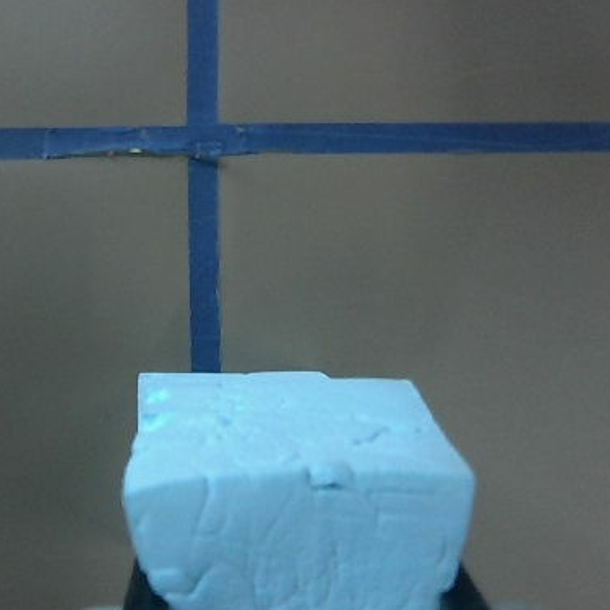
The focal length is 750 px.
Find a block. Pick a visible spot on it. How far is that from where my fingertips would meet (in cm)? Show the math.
Where the fingertips would meet: pixel (289, 566), depth ~ 16.0 cm
Block: pixel (297, 503), depth ~ 12.6 cm
Ahead = object depth - fingertip depth = 12.6 - 16.0 = -3.4 cm
Right of the fingertips ~ -0.1 cm
Down from the fingertips ~ -2.3 cm
Distance = sqrt(ahead**2 + right**2 + down**2) = sqrt((-3.4)**2 + (-0.1)**2 + (-2.3)**2) = 4.1 cm
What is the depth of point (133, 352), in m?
0.248
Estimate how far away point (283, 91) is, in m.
0.245
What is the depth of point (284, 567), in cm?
13.0
